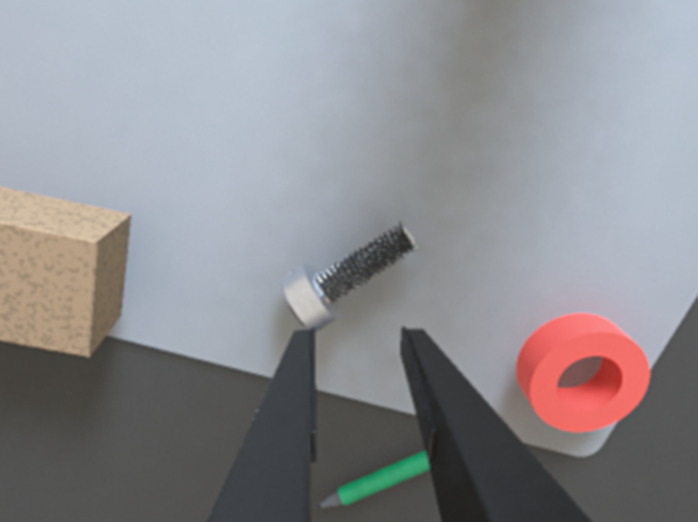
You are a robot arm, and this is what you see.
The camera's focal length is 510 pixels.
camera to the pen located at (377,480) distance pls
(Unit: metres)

0.286 metres.

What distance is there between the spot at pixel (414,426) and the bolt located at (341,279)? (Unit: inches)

4.3 inches.

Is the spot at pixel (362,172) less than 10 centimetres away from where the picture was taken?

No.

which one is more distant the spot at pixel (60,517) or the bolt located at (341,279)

The spot at pixel (60,517).

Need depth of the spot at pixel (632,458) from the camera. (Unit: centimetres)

30.1 centimetres.

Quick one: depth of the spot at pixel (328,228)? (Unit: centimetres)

23.7 centimetres.

